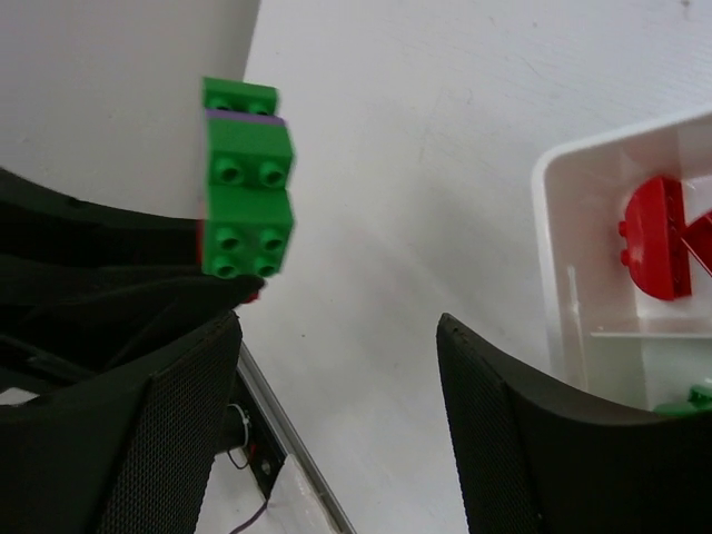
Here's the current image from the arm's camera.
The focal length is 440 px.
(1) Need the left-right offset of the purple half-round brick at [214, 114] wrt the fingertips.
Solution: From here, 5.0 cm left.
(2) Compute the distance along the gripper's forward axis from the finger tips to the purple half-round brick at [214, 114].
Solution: About 7.4 cm, forward only.
